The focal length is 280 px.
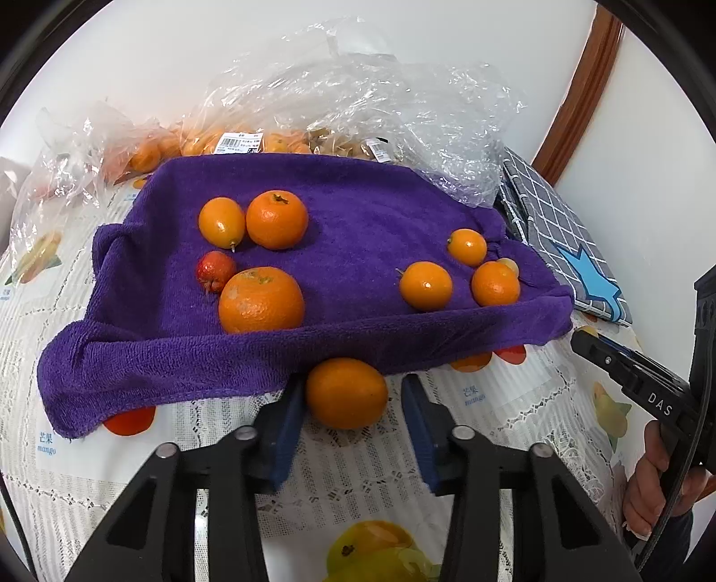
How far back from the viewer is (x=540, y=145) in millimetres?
460

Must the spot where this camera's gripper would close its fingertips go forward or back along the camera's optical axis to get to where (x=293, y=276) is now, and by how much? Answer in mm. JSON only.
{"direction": "forward", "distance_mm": 39}

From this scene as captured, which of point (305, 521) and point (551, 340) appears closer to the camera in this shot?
point (305, 521)

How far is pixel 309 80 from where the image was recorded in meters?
0.273

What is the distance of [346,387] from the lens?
0.106 m

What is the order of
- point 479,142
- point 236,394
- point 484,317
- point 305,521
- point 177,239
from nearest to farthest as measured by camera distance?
point 305,521
point 236,394
point 484,317
point 177,239
point 479,142

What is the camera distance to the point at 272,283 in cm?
12.1

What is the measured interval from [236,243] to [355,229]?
0.097 metres

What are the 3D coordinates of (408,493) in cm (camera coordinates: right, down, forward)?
(2.5, 8.4, 10.5)

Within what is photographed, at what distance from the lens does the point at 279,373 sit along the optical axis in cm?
11.1

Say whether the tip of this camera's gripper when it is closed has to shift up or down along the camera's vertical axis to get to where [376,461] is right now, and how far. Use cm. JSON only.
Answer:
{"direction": "down", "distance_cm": 3.5}

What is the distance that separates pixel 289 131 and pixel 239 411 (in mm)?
321

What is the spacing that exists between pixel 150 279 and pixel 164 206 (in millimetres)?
74

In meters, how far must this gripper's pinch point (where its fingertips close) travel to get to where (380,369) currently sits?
0.015

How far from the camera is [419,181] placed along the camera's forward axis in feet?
0.922

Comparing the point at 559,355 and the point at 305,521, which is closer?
the point at 305,521

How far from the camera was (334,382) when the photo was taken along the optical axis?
106mm

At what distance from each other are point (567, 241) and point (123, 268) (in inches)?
20.21

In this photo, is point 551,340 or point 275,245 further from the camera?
point 551,340

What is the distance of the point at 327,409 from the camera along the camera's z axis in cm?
10.4

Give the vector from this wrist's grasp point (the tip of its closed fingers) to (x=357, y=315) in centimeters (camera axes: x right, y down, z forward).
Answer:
(0.2, -3.2, 3.1)

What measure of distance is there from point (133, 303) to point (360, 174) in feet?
0.786

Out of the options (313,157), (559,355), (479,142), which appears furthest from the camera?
(479,142)

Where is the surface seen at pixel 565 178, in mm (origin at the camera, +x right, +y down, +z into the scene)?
(509, -317, 458)

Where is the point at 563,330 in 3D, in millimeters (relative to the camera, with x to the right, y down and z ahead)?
(197, 18, 204)

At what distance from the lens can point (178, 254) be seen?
15.8 centimetres
